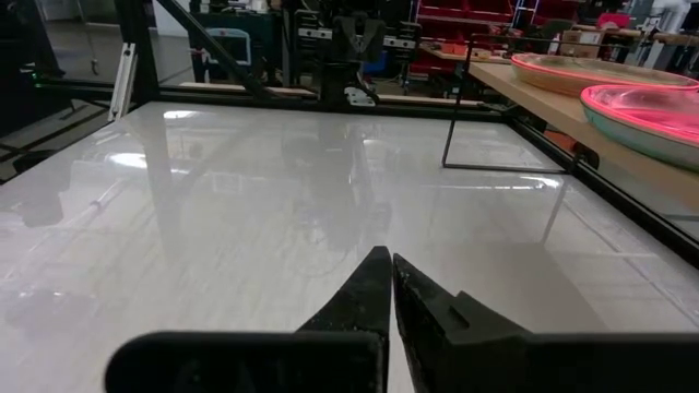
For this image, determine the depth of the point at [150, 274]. From the lens, the point at [150, 274] is about 28.2cm away.
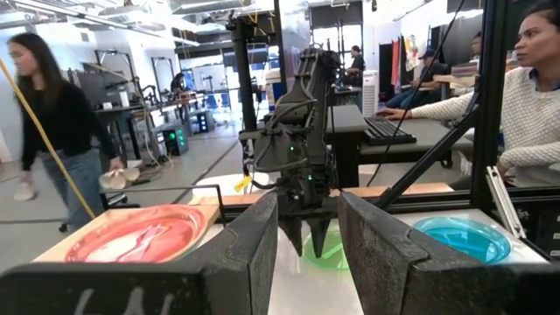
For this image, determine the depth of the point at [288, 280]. From the lens, the point at [288, 280] is about 48.1cm away.
